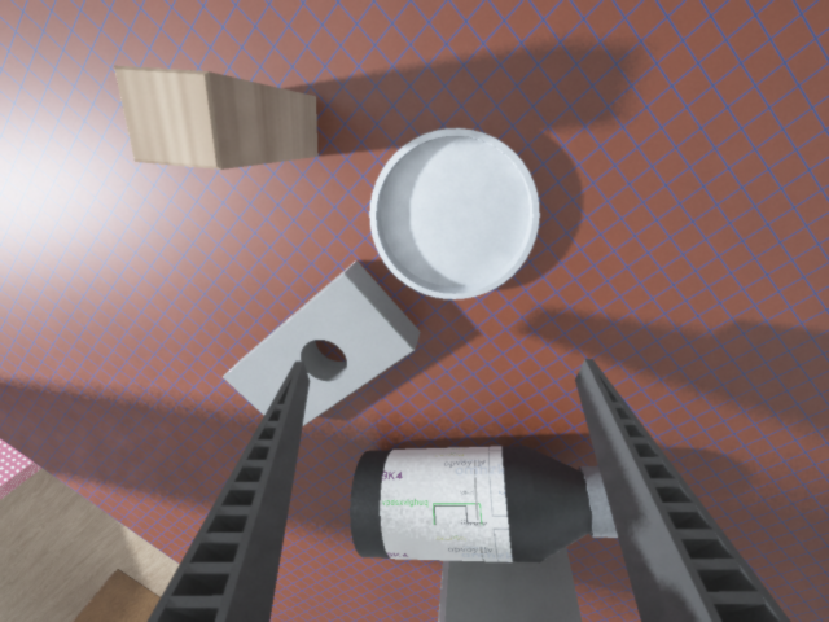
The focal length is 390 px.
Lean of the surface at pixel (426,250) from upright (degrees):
90
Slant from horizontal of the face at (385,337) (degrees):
0
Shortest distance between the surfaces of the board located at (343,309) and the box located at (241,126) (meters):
0.046
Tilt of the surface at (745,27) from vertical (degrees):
90
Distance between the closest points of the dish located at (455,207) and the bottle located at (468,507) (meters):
0.079
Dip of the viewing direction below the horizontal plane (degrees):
64
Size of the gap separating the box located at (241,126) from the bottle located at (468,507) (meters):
0.144
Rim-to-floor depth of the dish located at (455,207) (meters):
0.008
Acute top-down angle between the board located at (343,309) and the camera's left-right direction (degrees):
41
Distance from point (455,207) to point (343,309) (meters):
0.064
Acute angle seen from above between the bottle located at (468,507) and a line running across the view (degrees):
10
